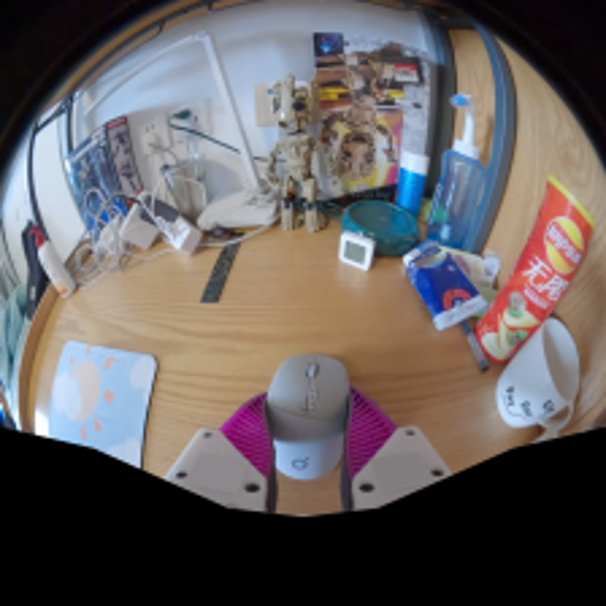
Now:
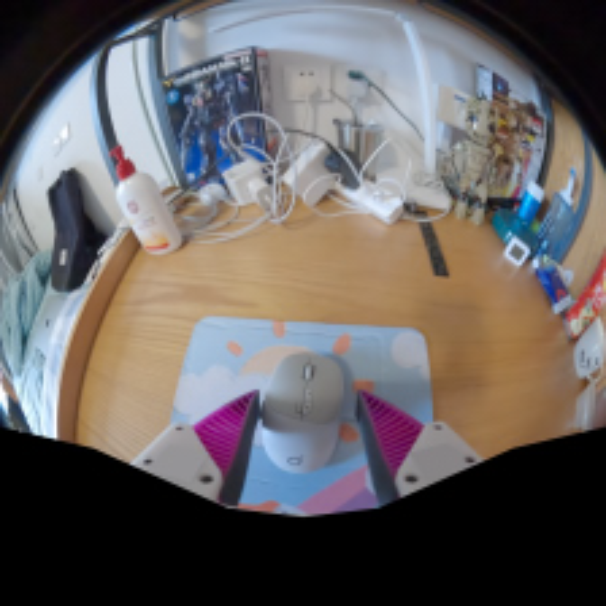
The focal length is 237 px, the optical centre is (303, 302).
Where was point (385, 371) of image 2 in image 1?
[122, 387]
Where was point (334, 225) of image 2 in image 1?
[149, 266]
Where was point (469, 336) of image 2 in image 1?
[206, 368]
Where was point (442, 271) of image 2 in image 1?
[212, 297]
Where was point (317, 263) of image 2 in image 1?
[122, 301]
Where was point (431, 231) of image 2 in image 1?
[231, 253]
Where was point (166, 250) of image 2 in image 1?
[66, 294]
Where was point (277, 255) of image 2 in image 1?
[107, 296]
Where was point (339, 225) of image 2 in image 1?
[153, 265]
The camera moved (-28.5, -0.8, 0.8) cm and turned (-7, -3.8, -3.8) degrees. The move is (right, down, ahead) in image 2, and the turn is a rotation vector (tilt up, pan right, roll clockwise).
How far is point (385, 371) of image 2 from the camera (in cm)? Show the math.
Match in image 1: (122, 387)
Lens distortion: too large to triangulate
Depth: about 21.6 cm
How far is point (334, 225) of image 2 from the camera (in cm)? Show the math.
Match in image 1: (149, 266)
Lens distortion: too large to triangulate
Depth: about 34.3 cm
